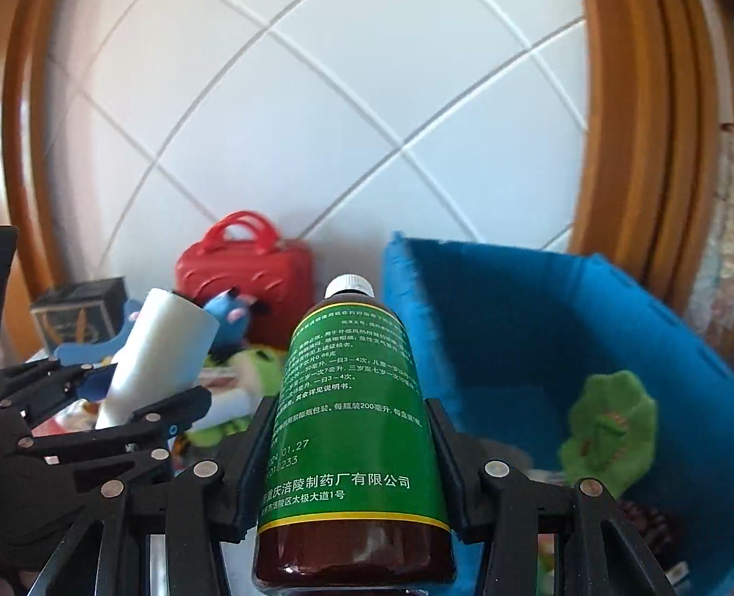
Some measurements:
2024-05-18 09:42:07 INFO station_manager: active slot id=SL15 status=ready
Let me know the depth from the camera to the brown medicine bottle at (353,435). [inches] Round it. 3
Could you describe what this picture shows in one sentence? A brown bottle with a green label is held between black gripper jaws in front of a blue open bin, a red case and assorted colourful items, with a white tiled wall behind.
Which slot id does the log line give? The slot id in the log is SL15.
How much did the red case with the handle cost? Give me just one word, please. Unknown
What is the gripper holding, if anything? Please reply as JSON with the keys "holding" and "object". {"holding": true, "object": "brown bottle with a green label and white cap"}
